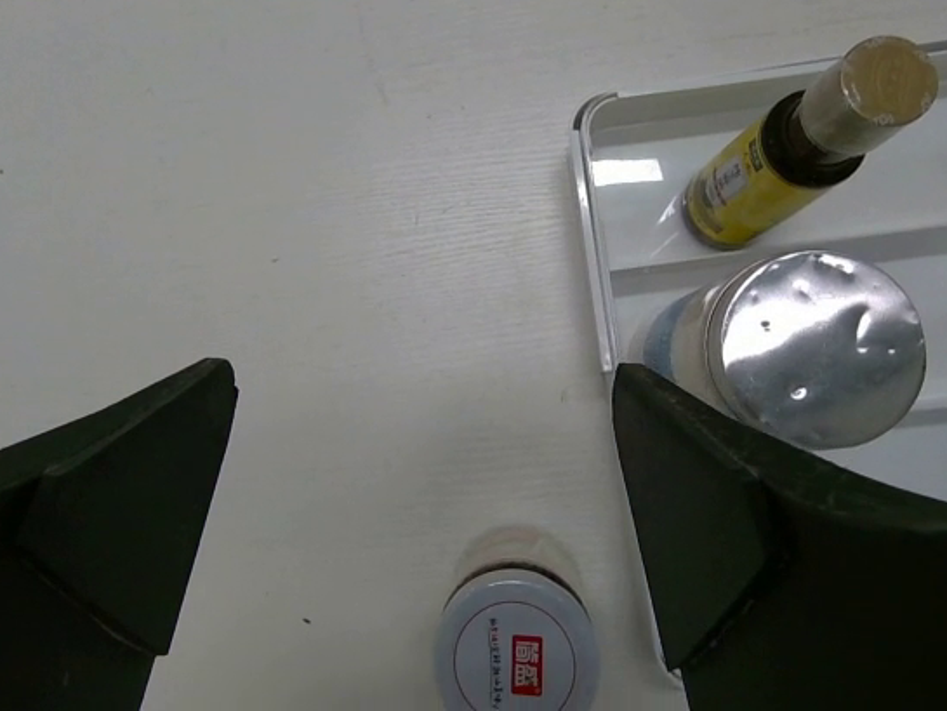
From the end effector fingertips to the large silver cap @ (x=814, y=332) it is 11.6 cm.
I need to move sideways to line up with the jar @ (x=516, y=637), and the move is 3.2 cm right.
